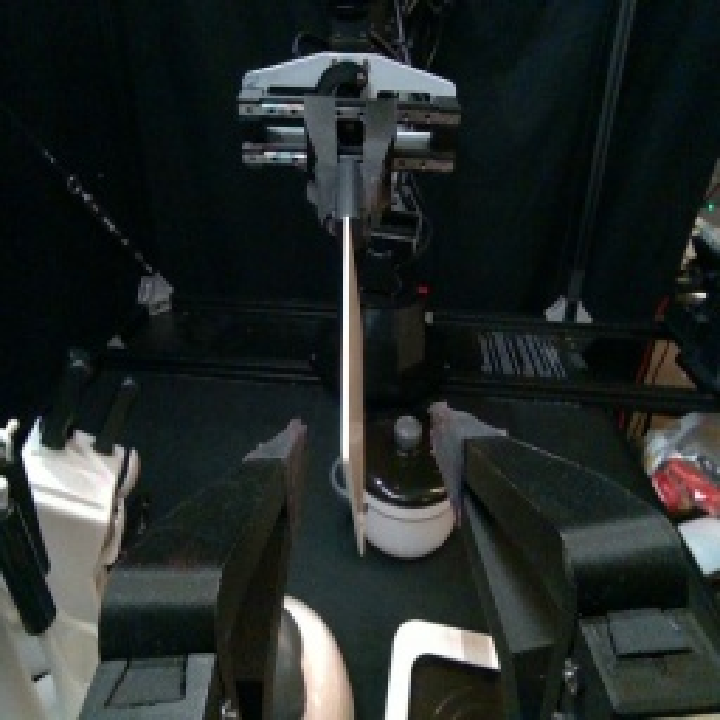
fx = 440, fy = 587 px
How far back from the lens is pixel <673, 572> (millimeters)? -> It's about 72 mm away.
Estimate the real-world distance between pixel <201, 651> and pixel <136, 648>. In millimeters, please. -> approx 10 mm
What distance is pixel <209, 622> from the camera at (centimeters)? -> Somewhere near 6.8 cm.
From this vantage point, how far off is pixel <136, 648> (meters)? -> Estimated at 0.068 m.
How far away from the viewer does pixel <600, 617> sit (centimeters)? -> About 7.1 cm from the camera.
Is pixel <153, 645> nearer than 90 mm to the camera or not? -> Yes.
